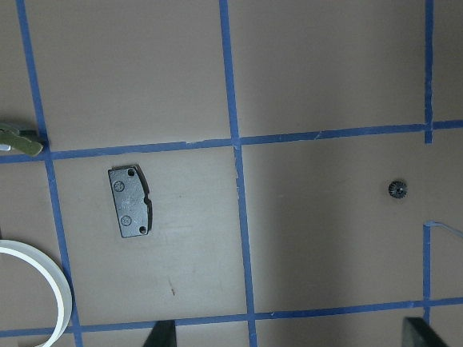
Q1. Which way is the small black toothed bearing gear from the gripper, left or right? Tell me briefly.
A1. I'm going with right.

